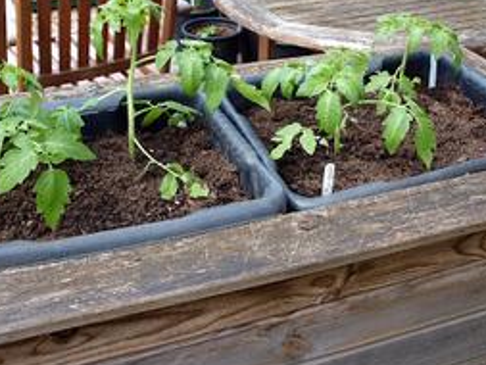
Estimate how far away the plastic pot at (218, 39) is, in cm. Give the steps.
Endpoints: (181, 23), (241, 53)
Real span ≈ 26.3 cm
Span in the image = √((241 - 181)² + (53 - 23)²) = 67 px
Focal length ≈ 710 px
Distance from the camera = focal length × real span / span in the image = 710 × 26.3 / 67 = 278.7 cm
